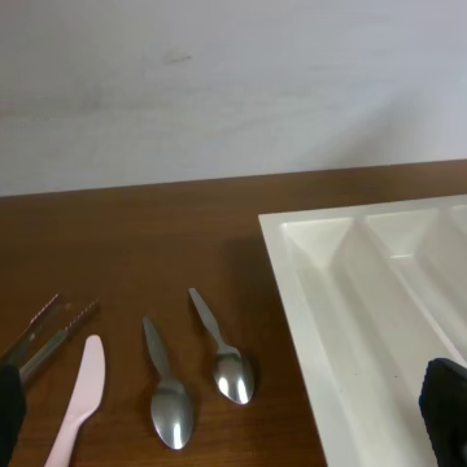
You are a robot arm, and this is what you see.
After mirroring the image horizontally, which of the two has the smaller x coordinate, the pink knife at column 87, row 393 or the spoon at column 231, row 370?
The spoon

Starting your eye at the spoon at column 231, row 370 in the image and moving it to the pink knife at column 87, row 393, does your gaze move right or left?
Left

